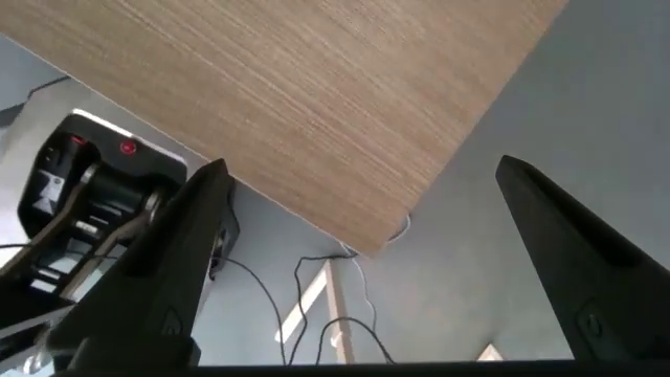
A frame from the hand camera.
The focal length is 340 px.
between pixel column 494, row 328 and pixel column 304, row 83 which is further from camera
pixel column 494, row 328
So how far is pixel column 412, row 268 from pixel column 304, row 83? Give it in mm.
901
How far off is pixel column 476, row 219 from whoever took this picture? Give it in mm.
1063
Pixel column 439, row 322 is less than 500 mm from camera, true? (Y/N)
N
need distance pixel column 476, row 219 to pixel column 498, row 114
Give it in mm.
323
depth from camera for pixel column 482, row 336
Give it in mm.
1159
